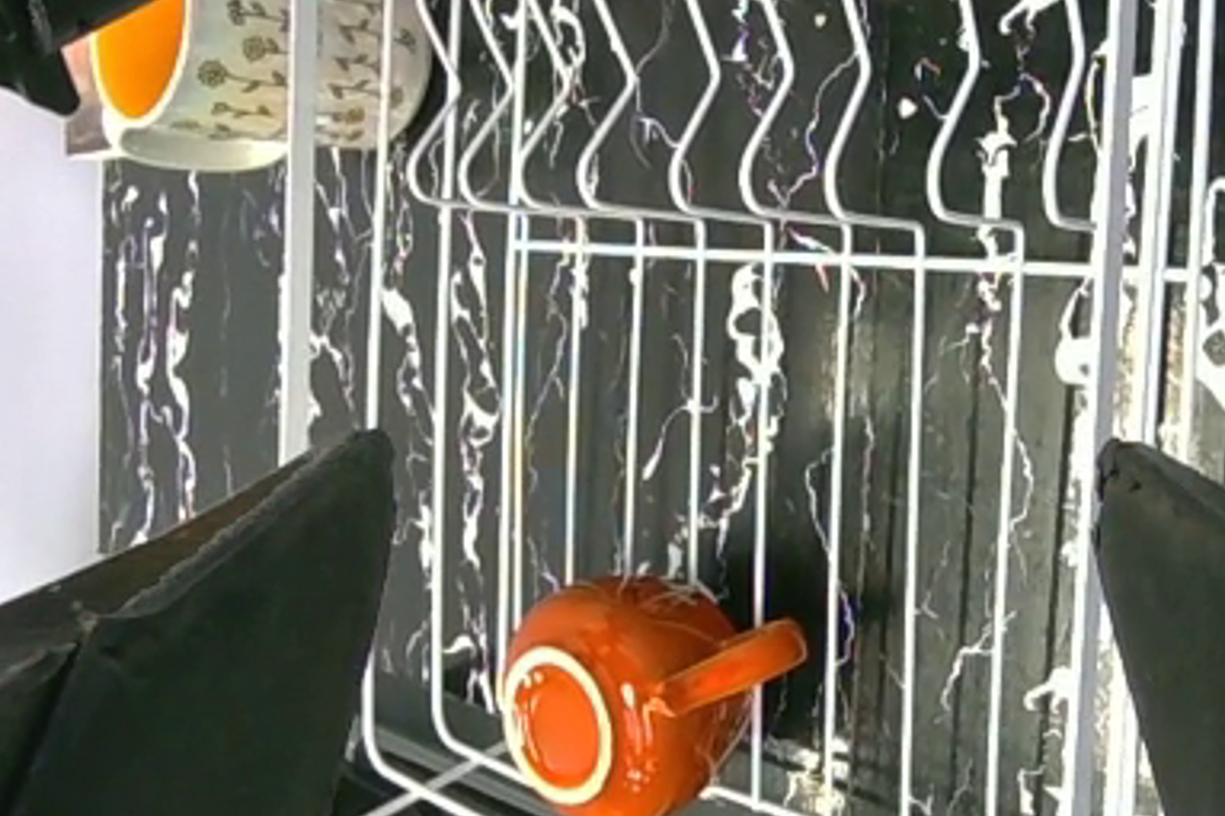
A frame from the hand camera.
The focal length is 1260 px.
### how wide would u say the squat orange-red mug is
7.7 cm

### Compute the depth of the orange handle in camera coordinates.
39.4 cm

### Could you estimate how far the squat orange-red mug is from the camera?
39.3 cm

